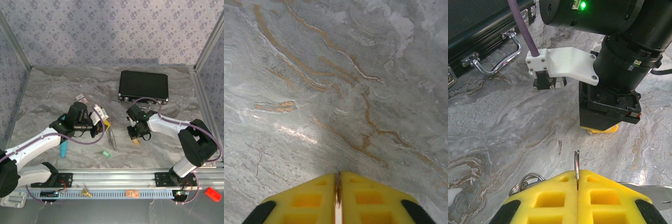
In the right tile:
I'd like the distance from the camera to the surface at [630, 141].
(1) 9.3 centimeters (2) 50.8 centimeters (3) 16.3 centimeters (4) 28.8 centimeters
(4)
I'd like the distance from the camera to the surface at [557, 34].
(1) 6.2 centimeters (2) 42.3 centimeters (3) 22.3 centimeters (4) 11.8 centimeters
(2)
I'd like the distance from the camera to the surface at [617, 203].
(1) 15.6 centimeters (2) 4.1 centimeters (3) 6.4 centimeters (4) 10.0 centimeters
(3)
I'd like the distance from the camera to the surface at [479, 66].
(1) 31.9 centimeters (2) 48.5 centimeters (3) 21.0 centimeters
(1)
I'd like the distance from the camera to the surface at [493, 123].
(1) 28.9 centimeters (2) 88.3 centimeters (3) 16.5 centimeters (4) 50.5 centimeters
(1)
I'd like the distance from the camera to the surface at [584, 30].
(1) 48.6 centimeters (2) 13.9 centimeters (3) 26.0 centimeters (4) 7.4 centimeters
(2)
